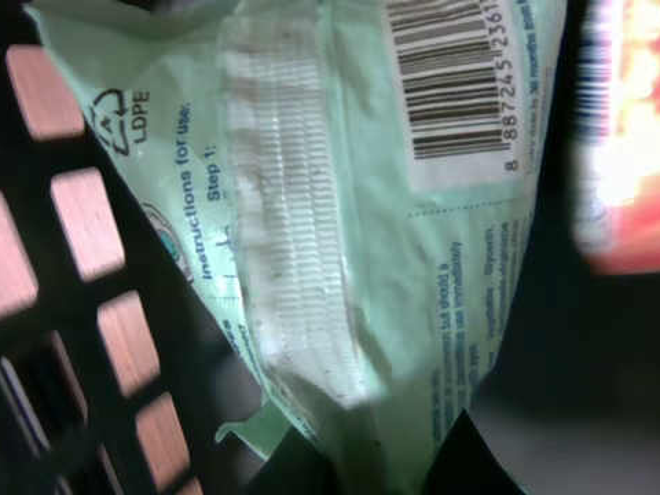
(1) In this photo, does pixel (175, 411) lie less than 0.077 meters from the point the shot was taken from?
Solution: No
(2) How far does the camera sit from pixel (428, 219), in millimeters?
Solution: Somewhere near 62 millimeters.
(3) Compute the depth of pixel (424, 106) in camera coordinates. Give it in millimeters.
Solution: About 60 millimeters from the camera.
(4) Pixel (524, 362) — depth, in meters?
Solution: Its depth is about 0.110 meters.
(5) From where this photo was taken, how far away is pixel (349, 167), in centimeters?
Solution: Roughly 6.1 centimeters.
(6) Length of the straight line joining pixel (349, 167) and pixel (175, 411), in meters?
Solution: They're about 0.113 meters apart.
